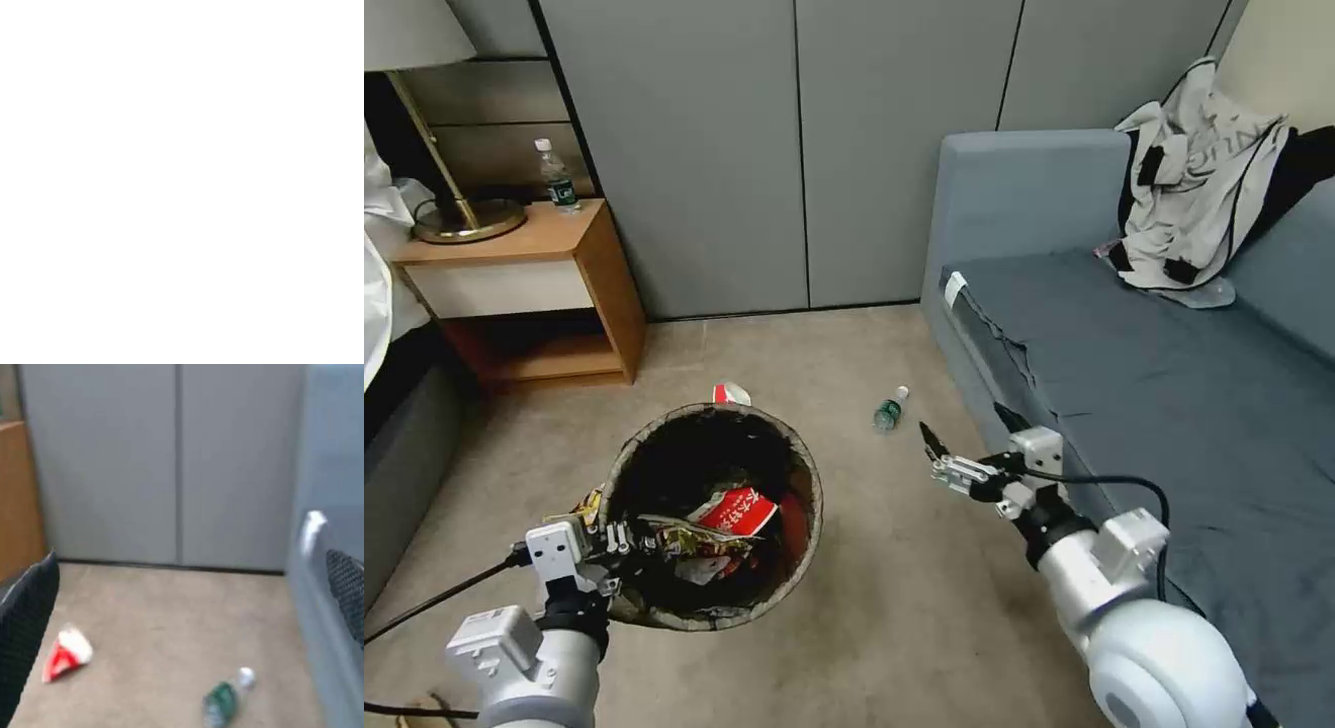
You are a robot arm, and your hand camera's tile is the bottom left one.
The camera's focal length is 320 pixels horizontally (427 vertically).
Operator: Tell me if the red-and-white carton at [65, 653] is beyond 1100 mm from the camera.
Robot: no
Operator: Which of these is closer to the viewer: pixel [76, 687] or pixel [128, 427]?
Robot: pixel [76, 687]
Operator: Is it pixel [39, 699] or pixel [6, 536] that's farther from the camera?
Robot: pixel [6, 536]
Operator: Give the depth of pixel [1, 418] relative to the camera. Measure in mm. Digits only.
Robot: 1050
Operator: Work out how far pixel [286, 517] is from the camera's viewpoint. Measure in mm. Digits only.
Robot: 1130
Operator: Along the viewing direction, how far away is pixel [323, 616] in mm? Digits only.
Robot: 682
